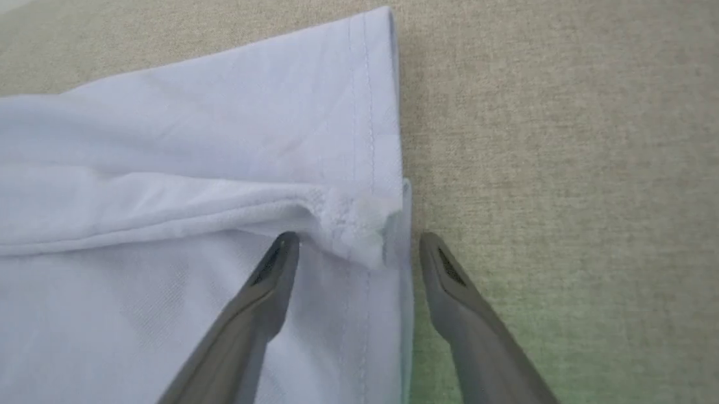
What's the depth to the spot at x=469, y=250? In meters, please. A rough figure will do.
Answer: 0.11 m
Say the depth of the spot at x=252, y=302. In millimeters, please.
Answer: 76 mm
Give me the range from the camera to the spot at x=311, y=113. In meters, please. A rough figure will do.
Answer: 0.13 m
